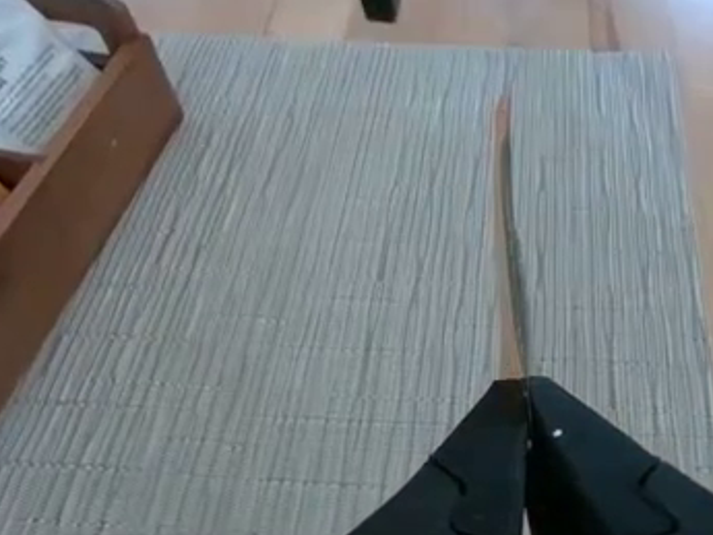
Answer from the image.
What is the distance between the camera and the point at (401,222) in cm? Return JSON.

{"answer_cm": 30.4}

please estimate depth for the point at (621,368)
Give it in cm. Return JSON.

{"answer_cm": 24.8}

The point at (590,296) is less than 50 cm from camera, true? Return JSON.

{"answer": true}

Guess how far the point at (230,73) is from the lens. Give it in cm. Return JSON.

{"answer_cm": 37.8}

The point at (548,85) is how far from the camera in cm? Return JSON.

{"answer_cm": 34.7}

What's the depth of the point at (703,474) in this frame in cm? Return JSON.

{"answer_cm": 22.0}

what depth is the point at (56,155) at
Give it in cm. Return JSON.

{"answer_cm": 27.8}

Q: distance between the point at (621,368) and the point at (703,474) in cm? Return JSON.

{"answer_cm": 4.9}

